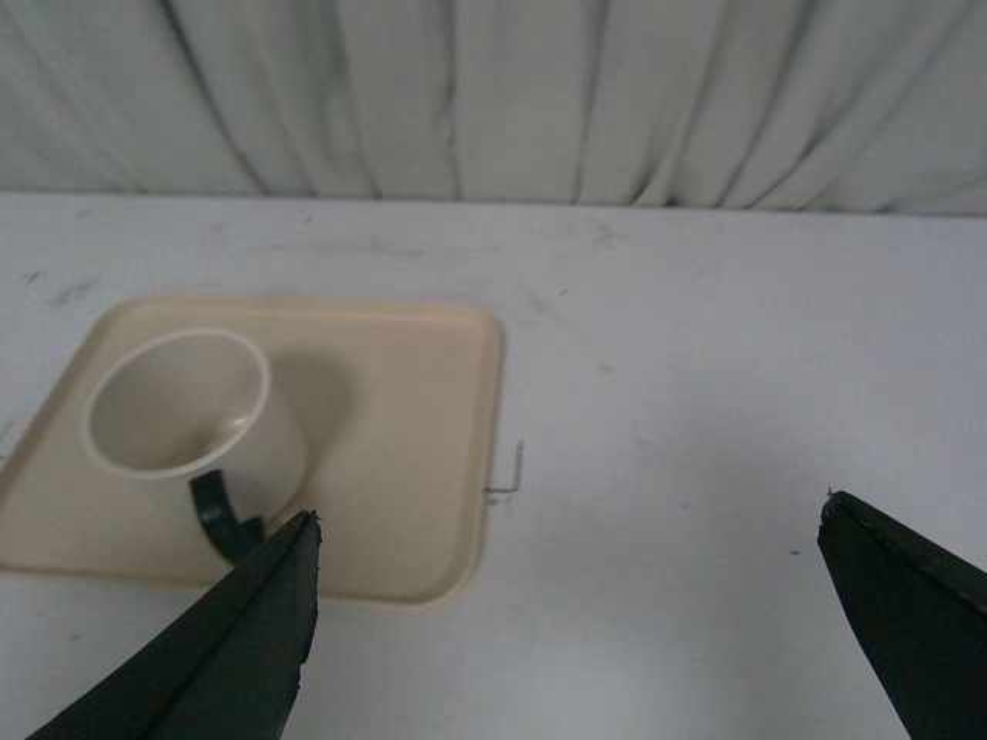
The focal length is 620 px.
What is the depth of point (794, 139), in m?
0.45
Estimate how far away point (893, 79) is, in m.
0.40
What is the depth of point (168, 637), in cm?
7.1
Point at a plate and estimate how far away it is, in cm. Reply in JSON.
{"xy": [418, 447], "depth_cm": 39.4}
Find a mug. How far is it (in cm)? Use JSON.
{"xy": [202, 424], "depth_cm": 39.8}
